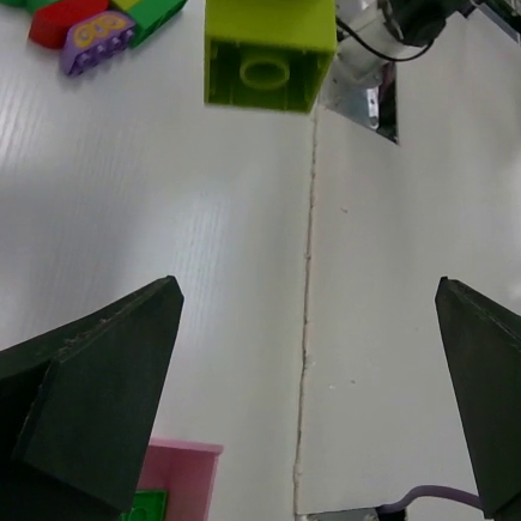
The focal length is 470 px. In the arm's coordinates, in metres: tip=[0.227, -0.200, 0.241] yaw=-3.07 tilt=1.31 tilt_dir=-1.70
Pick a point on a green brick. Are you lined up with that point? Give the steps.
Green brick: at (271, 29)
Spot straight below the gripper: (119, 362)
Offset right in the image ≈ -0.040 m (measured in the arm's xy plane; from this camera angle, the point appears right of the landing spot)
Offset up in the image ≈ 0.050 m
Image right, in the arm's axes = (cos(yaw), sin(yaw)) = (cos(-3.07), sin(-3.07)) = (-0.997, -0.072)
Image up, in the arm's axes = (-sin(yaw), cos(yaw)) = (0.072, -0.997)
Move = offset right · image right + offset up · image up = -0.040 · (-0.997, -0.072) + 0.050 · (0.072, -0.997) = (0.043, -0.047) m
New position = tip + move = (0.227, -0.200) + (0.043, -0.047) = (0.270, -0.247) m
Distance to move = √(0.043² + (-0.047)²) = 0.064 m
Lined up (within 0.02 m)? 0.064 ≥ 0.02, so no
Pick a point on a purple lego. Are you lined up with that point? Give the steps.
Purple lego: at (103, 35)
Spot straight below the gripper: (119, 362)
Offset right in the image ≈ -0.055 m
Offset up in the image ≈ 0.241 m
Image right, in the arm's axes = (cos(yaw), sin(yaw)) = (cos(-3.07), sin(-3.07)) = (-0.997, -0.072)
Image up, in the arm's axes = (-sin(yaw), cos(yaw)) = (0.072, -0.997)
Move = offset right · image right + offset up · image up = -0.055 · (-0.997, -0.072) + 0.241 · (0.072, -0.997) = (0.072, -0.236) m
New position = tip + move = (0.227, -0.200) + (0.072, -0.236) = (0.299, -0.436) m
Distance to move = √(0.072² + (-0.236)²) = 0.247 m
Lined up (within 0.02 m)? 0.247 ≥ 0.02, so no
